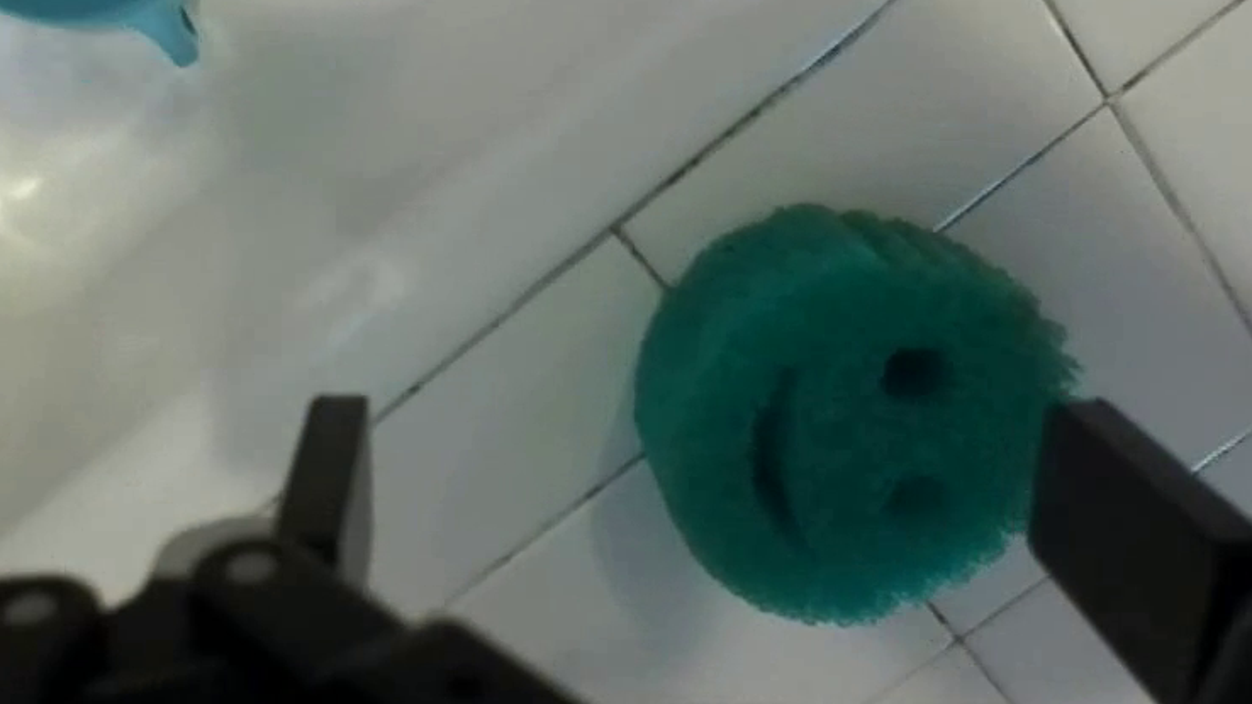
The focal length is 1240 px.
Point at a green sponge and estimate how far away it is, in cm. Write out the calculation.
Location: (852, 362)
Edges: (773, 613), (905, 222)
Apparent size = sqrt((905 - 773)^2 + (613 - 222)^2) = 413 px
True size ≈ 9.7 cm
Depth = focal length * true size / apparent size = 1240 * 9.7 / 413 = 29.1 cm
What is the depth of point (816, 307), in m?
0.269
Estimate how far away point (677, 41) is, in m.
0.288
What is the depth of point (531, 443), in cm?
32.2
